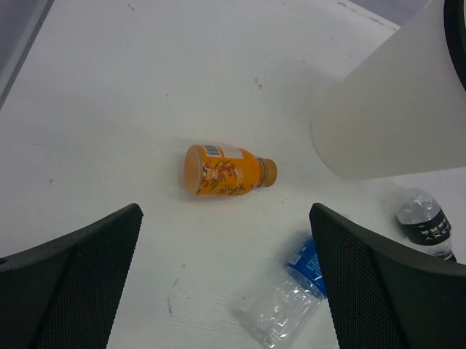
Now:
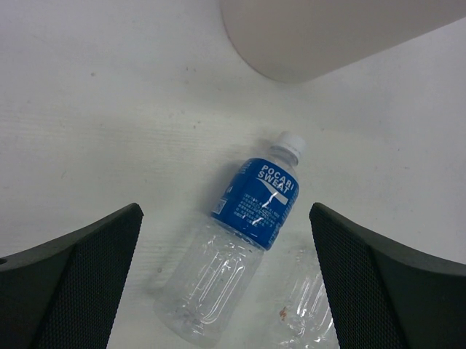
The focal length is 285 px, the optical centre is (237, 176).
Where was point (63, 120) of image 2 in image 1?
hidden
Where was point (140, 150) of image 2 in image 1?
[246, 212]
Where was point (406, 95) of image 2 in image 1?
[446, 198]
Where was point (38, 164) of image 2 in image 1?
[187, 211]
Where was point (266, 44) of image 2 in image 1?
[339, 156]
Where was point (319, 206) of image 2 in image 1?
on the gripper
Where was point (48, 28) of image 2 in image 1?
[208, 132]
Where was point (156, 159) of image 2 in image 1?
[255, 220]
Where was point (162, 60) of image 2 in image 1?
[268, 156]
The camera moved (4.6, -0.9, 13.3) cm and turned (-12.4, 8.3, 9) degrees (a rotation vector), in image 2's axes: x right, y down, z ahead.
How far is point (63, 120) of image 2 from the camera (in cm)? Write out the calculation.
Same point in image 1: hidden, so can't triangulate
Depth ≈ 23.9 cm
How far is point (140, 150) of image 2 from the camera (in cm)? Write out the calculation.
Same point in image 1: (246, 212)
Lens distortion: small
Without the rotation = (246, 212) rotated by (12.4, -8.3, -9) degrees = (205, 152)
Parallax in x = 205 − 140 = 65 px
Pixels from centre = 205 − 237 = -32 px
Depth = (focal length × move right − pixels from centre × move ahead) ÷ parallax = (285 × 4.6 − (-32) × 13.3) ÷ 65 = (1311 − (-425.6)) ÷ 65 = 1736.6 ÷ 65 = 26.7 cm
